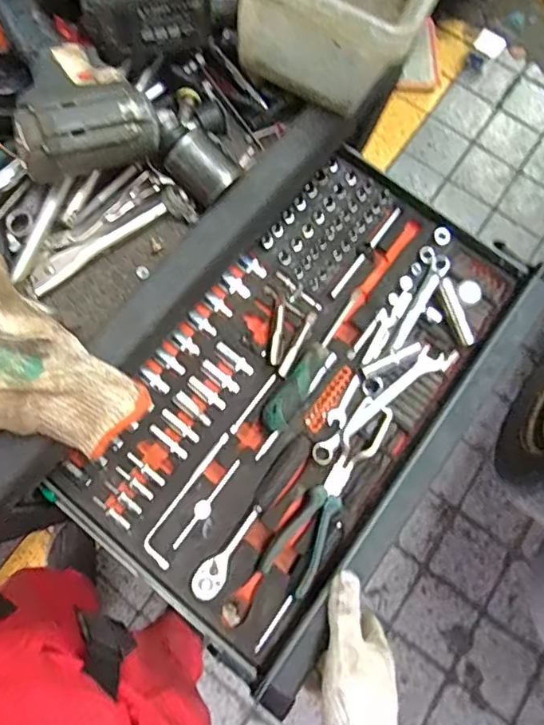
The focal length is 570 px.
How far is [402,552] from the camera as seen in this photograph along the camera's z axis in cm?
140.6

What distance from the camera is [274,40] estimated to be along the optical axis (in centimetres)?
46.7

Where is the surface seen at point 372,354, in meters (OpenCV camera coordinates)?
(0.113, -0.012, 0.673)

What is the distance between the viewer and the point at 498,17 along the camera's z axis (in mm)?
1592

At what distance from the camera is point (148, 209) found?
0.499 meters

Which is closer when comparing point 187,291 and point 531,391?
point 187,291

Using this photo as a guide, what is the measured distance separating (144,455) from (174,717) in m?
0.237

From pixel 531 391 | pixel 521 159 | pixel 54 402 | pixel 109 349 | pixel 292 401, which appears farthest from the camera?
pixel 521 159

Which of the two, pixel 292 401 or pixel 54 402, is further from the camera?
pixel 292 401

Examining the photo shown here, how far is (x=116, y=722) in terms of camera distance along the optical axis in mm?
347

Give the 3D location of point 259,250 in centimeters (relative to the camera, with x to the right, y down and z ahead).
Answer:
(-1.6, -13.8, 68.7)

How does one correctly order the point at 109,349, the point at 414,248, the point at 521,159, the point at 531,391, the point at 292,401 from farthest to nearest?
the point at 521,159, the point at 531,391, the point at 414,248, the point at 292,401, the point at 109,349

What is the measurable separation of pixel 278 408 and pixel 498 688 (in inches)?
42.14

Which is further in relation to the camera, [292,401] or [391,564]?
[391,564]

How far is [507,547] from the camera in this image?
140.6 centimetres

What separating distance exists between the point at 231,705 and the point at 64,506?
915 mm

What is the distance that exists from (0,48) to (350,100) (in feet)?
1.055

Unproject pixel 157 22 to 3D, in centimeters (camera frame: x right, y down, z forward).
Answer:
(-9.9, -29.6, 45.9)

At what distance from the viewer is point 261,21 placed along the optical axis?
0.450 metres

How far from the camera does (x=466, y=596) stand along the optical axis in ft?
4.556

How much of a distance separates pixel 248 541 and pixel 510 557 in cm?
98.0

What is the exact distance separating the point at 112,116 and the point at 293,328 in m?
0.323

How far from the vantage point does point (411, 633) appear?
136.8 centimetres
